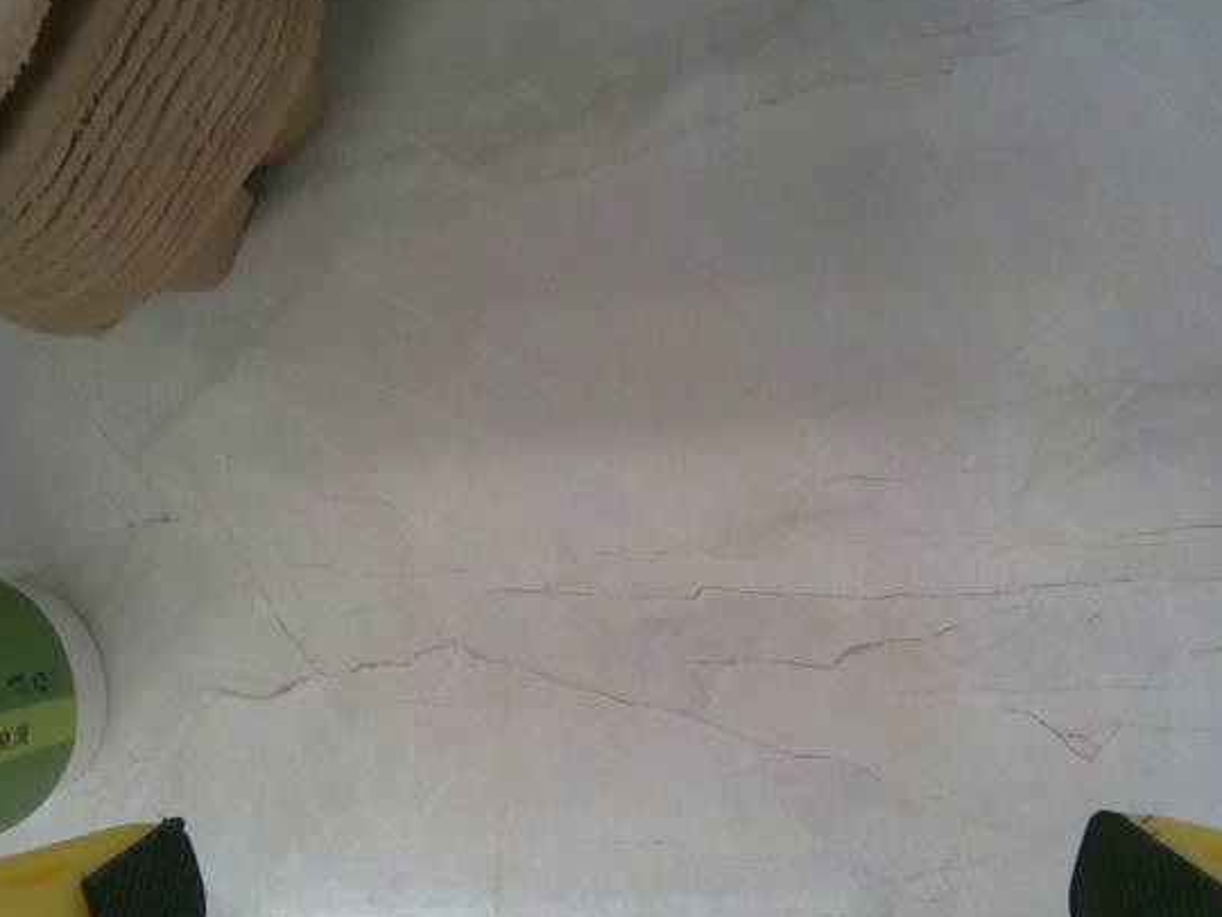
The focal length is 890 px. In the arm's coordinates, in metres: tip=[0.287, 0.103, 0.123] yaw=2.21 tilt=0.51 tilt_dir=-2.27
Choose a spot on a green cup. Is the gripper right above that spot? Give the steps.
Green cup: pixel (5, 669)
Spot straight below the gripper: (698, 700)
Error right in the image: about -0.153 m
Error up in the image: about 0.010 m
Image right, in the arm's axes = (cos(yaw), sin(yaw)) = (cos(2.21), sin(2.21)) = (-0.597, 0.803)
Image up, in the arm's axes = (-sin(yaw), cos(yaw)) = (-0.803, -0.597)
Move = error right * image right + error up * image up = -0.153 * (-0.597, 0.803) + 0.010 * (-0.803, -0.597) = (0.083, -0.129) m
Target = tip + move = (0.287, 0.103) + (0.083, -0.129) = (0.370, -0.026) m
Length of the move = sqrt(0.083^2 + (-0.129)^2) = 0.153 m
Lined up (within 0.02 m)? 0.153 >= 0.02, so no
